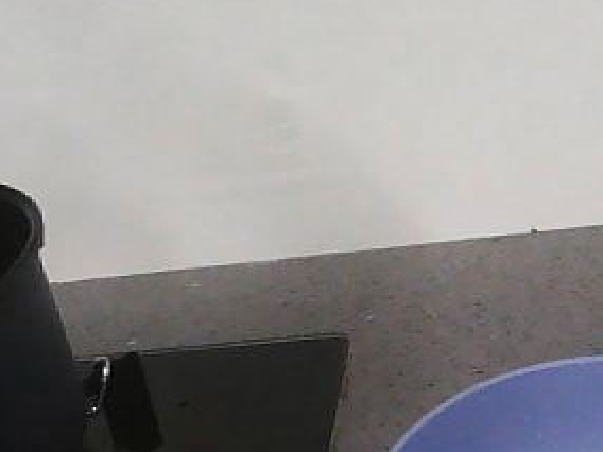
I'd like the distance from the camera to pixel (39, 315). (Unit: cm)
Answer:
About 35.8 centimetres.
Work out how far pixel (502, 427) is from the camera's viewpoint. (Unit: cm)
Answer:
About 37.0 centimetres.
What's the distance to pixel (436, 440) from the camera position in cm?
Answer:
About 35.6 centimetres.
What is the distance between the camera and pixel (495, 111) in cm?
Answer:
About 58.3 centimetres.
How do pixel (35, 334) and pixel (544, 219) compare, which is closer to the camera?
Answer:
Pixel (35, 334).
